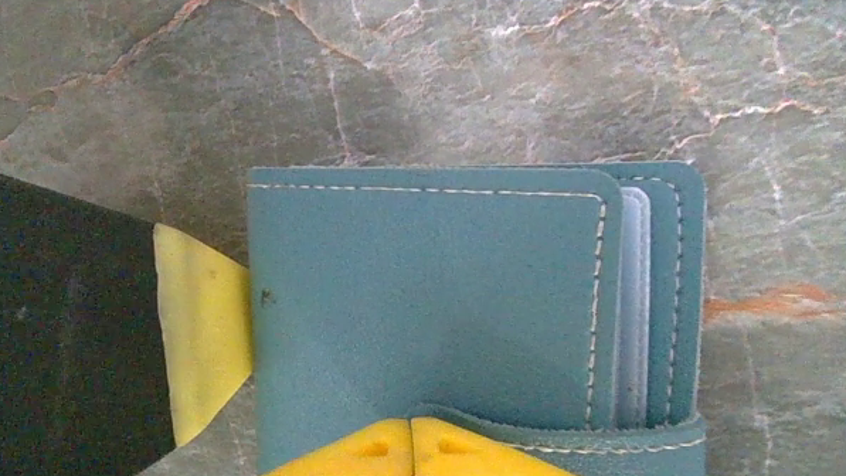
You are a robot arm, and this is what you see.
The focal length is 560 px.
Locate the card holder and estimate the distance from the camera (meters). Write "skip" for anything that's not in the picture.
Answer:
(425, 312), 0.09m
